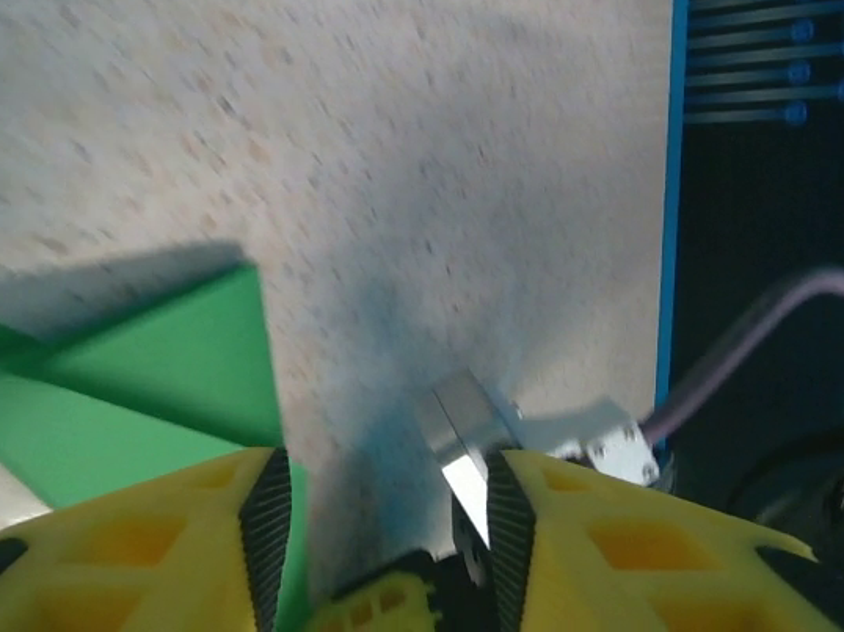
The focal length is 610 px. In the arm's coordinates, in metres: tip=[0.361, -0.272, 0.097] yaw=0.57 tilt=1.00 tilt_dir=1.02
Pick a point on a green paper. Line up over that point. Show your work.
Green paper: at (157, 392)
Spot straight below the gripper: (103, 382)
Error right in the picture ≈ 0.014 m
Error up in the picture ≈ -0.006 m
Picture right, in the arm's axes = (cos(yaw), sin(yaw)) = (cos(0.57), sin(0.57)) = (0.842, 0.540)
Picture up, in the arm's axes = (-sin(yaw), cos(yaw)) = (-0.540, 0.842)
Move = error right * picture right + error up * picture up = 0.014 * (0.842, 0.540) + (-0.006) * (-0.540, 0.842) = (0.015, 0.003) m
New position = tip + move = (0.361, -0.272) + (0.015, 0.003) = (0.376, -0.269) m
Length of the move = sqrt(0.015^2 + 0.003^2) = 0.015 m
Lined up before the move (within 0.02 m)? 0.015 < 0.02, so yes
